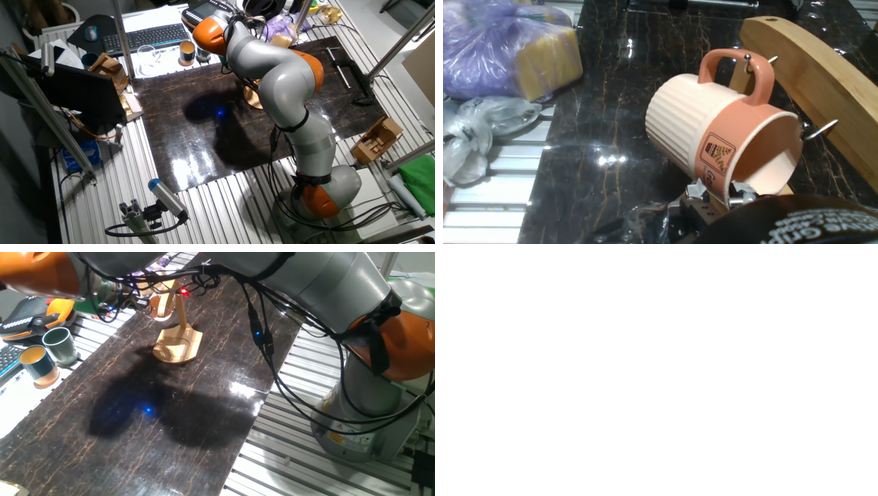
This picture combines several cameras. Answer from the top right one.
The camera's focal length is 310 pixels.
Query: What depth does the camera see the yellow block at (x=548, y=64) at?
Result: about 41 cm
Query: Quick one: the salmon-pink cup at (x=695, y=122) or the spot at pixel (x=624, y=43), which is farther out from the camera?
Result: the spot at pixel (x=624, y=43)
Query: Estimate how far the spot at pixel (x=624, y=43) lies from the yellow block at (x=548, y=64) in the physical scene.
Result: about 18 cm
Query: Is the separation between the light wooden cup rack at (x=823, y=81) and the camera under 30 cm? (yes/no)
Result: yes
Query: How much distance lies between the salmon-pink cup at (x=695, y=122) and the spot at pixel (x=795, y=47), point to point?
Result: about 8 cm
